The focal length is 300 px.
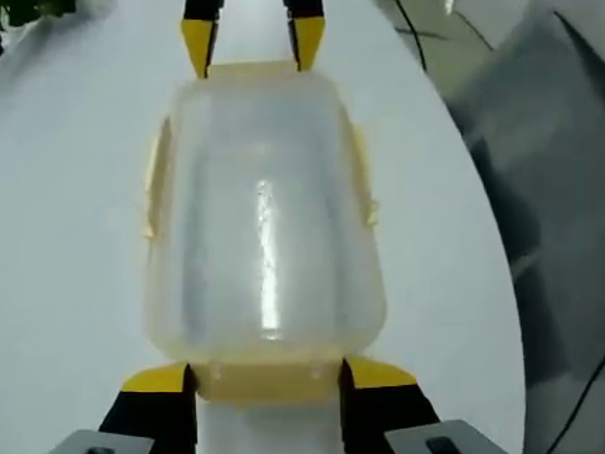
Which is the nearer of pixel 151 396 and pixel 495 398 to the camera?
pixel 151 396

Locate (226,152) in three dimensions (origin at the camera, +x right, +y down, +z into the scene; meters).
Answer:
(-0.058, -0.057, 0.221)

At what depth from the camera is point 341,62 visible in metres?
0.298

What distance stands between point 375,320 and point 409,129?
180mm

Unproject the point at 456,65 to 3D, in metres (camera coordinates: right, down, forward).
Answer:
(1.115, -1.108, 1.678)

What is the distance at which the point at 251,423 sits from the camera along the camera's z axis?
0.160 m

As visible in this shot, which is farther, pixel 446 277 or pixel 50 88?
pixel 50 88

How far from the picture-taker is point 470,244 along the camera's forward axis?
0.221 m

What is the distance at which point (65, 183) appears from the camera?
0.215 metres

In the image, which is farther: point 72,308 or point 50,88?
point 50,88

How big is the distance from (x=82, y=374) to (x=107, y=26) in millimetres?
509

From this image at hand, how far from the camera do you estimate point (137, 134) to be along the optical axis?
24.1 cm

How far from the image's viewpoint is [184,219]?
0.200 metres

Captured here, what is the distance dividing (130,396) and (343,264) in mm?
153

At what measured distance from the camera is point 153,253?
0.631 feet

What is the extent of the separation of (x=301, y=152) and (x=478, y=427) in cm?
26.3

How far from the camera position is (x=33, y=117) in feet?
0.815

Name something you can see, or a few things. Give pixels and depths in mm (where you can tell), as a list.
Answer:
- white table (19,251): 183 mm
- clear plastic food container (261,223)
